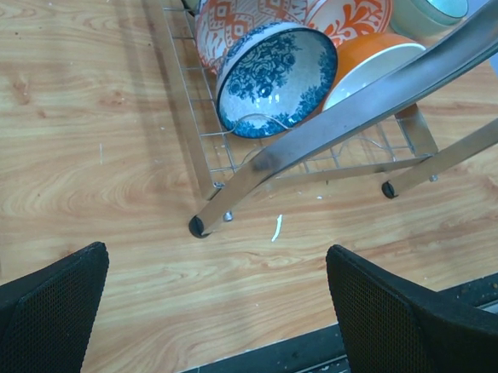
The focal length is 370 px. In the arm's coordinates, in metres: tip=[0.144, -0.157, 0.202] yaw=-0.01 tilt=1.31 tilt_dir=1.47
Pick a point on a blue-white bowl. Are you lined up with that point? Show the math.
Blue-white bowl: pixel (278, 68)
Where the gripper would land if lowered vertically: (138, 312)
Offset right in the picture ≈ 0.102 m
Offset up in the picture ≈ 0.236 m
Picture right, in the arm's axes = (cos(yaw), sin(yaw)) = (cos(-0.01), sin(-0.01)) = (1.000, -0.010)
Picture up, in the arm's axes = (-sin(yaw), cos(yaw)) = (0.010, 1.000)
Move = offset right × picture right + offset up × picture up = 0.102 × (1.000, -0.010) + 0.236 × (0.010, 1.000) = (0.104, 0.235) m
New position = tip + move = (0.144, -0.157) + (0.104, 0.235) = (0.248, 0.078) m
Distance to move = √(0.104² + 0.235²) = 0.257 m
Lined up (within 0.02 m)? 0.257 ≥ 0.02, so no
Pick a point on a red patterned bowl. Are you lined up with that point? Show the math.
Red patterned bowl: pixel (231, 15)
Where the gripper would land if lowered vertically: (138, 312)
Offset right in the picture ≈ 0.042 m
Offset up in the picture ≈ 0.263 m
Picture right, in the arm's axes = (cos(yaw), sin(yaw)) = (cos(-0.01), sin(-0.01)) = (1.000, -0.010)
Picture up, in the arm's axes = (-sin(yaw), cos(yaw)) = (0.010, 1.000)
Move = offset right × picture right + offset up × picture up = 0.042 × (1.000, -0.010) + 0.263 × (0.010, 1.000) = (0.045, 0.263) m
New position = tip + move = (0.144, -0.157) + (0.045, 0.263) = (0.189, 0.106) m
Distance to move = √(0.045² + 0.263²) = 0.267 m
Lined up (within 0.02 m)? 0.267 ≥ 0.02, so no
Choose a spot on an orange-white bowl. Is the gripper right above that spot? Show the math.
Orange-white bowl: pixel (373, 53)
Where the gripper would land if lowered vertically: (138, 312)
Offset right in the picture ≈ 0.167 m
Offset up in the picture ≈ 0.224 m
Picture right, in the arm's axes = (cos(yaw), sin(yaw)) = (cos(-0.01), sin(-0.01)) = (1.000, -0.010)
Picture up, in the arm's axes = (-sin(yaw), cos(yaw)) = (0.010, 1.000)
Move = offset right × picture right + offset up × picture up = 0.167 × (1.000, -0.010) + 0.224 × (0.010, 1.000) = (0.169, 0.222) m
New position = tip + move = (0.144, -0.157) + (0.169, 0.222) = (0.313, 0.065) m
Distance to move = √(0.169² + 0.222²) = 0.279 m
Lined up (within 0.02 m)? 0.279 ≥ 0.02, so no
